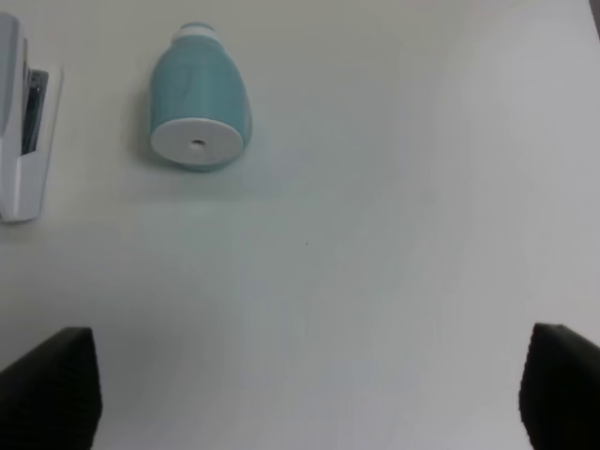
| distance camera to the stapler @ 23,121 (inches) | 16 |
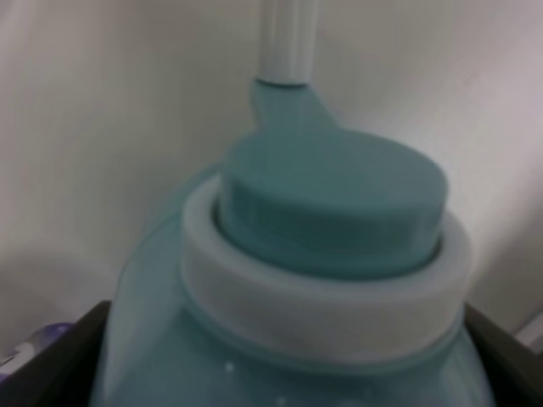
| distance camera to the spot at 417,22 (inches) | 6 |
